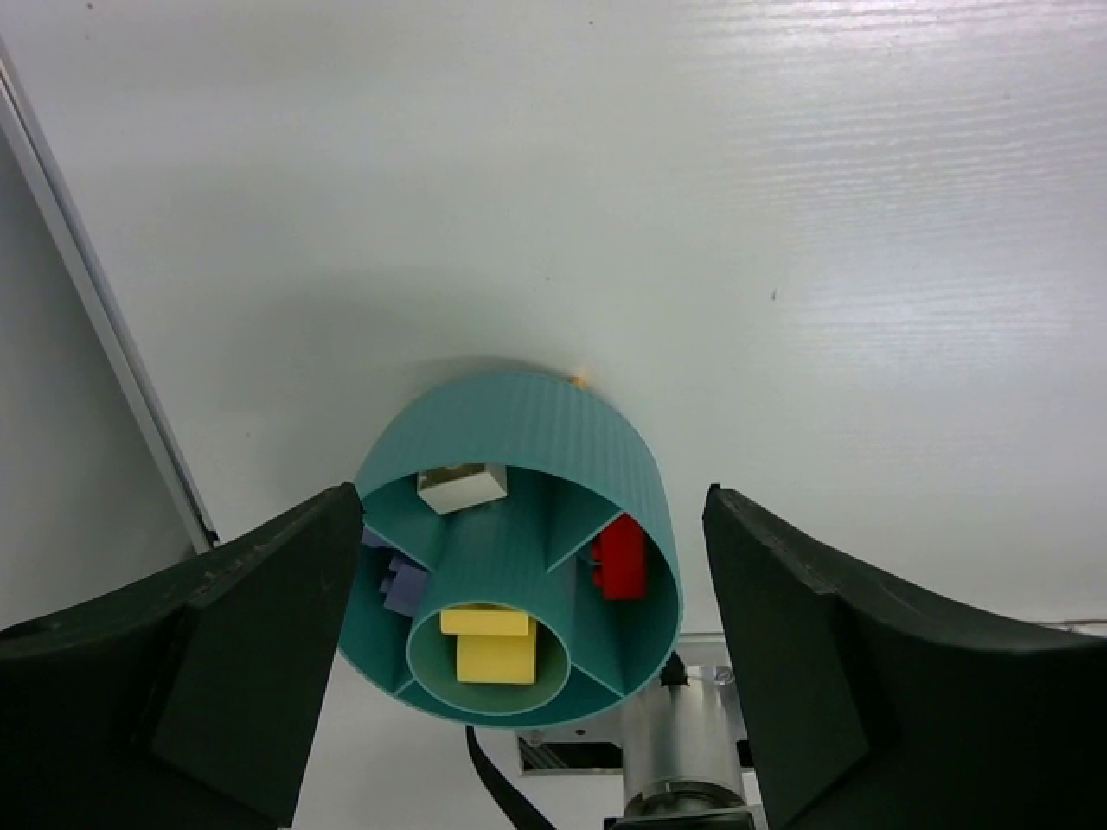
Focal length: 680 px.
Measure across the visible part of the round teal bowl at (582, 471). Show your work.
Physical size ≈ 16.2 cm
Opposite edges: (502, 727), (533, 374)
Size in pixels = √((533 − 502)² + (727 − 374)²) = 354 px
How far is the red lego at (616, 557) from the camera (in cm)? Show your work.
Physical size ≈ 2.3 cm
Opposite edges: (594, 558), (644, 557)
Size in pixels = √((644 − 594)² + (558 − 557)²) = 50 px
Distance = focal length × physical size ÷ size in pixels = 680 × 2.3 ÷ 50 = 31.3 cm
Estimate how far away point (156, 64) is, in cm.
26.2
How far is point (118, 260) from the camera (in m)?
0.303
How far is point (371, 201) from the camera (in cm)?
28.4
